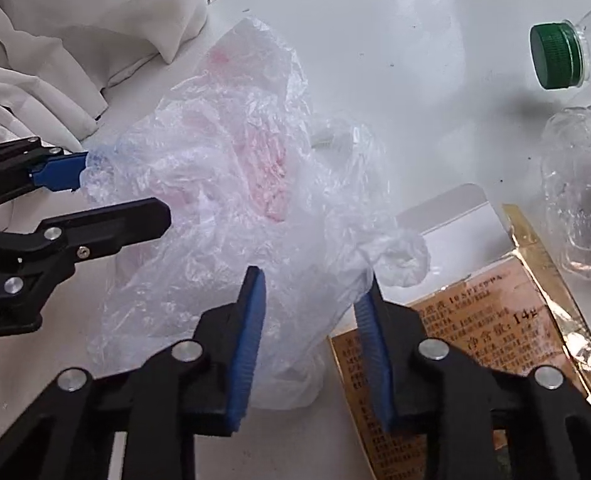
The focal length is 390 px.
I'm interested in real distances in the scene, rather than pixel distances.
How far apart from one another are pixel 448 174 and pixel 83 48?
35.6cm

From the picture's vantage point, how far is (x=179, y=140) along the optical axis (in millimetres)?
161

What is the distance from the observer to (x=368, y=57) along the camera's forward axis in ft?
0.725

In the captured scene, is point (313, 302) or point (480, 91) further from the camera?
point (480, 91)

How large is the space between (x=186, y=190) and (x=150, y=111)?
0.198 metres

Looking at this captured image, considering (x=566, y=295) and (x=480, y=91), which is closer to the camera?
(x=566, y=295)

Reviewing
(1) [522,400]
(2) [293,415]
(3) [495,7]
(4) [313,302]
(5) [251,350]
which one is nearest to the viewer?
(1) [522,400]

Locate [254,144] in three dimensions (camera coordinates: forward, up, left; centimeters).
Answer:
(15.1, 3.8, 1.7)

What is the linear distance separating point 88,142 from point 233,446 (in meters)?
0.317

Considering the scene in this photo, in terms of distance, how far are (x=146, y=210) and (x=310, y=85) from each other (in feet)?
0.475

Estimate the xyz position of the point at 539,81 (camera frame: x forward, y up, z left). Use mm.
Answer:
(146, 73, -119)

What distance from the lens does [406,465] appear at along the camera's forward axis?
0.339ft

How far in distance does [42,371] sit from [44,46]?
29.7cm

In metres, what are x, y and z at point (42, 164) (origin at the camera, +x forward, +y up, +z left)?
(0.162, 0.034, 0.129)

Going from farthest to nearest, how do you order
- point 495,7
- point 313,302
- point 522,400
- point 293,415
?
point 495,7 > point 293,415 > point 313,302 > point 522,400

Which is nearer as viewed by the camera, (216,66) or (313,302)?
(313,302)

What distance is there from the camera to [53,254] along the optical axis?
0.386ft

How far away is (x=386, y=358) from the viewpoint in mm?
83

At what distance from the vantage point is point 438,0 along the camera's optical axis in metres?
0.215

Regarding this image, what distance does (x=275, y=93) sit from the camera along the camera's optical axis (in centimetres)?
16.3

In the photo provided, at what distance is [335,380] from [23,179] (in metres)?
0.178

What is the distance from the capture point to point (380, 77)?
0.692 ft

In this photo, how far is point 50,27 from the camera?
27.0 cm
